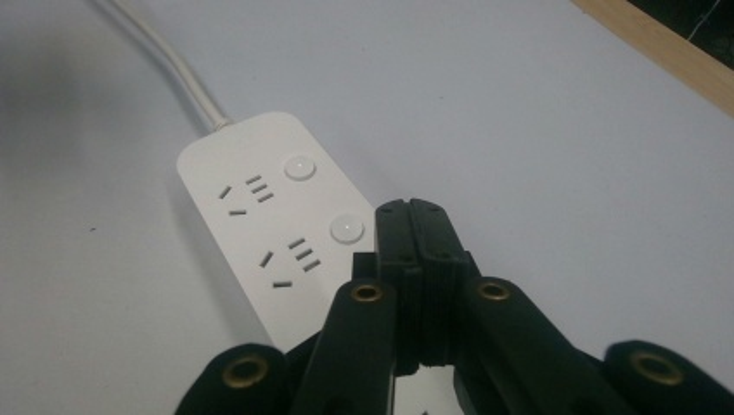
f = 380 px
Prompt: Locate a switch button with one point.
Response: (x=347, y=229)

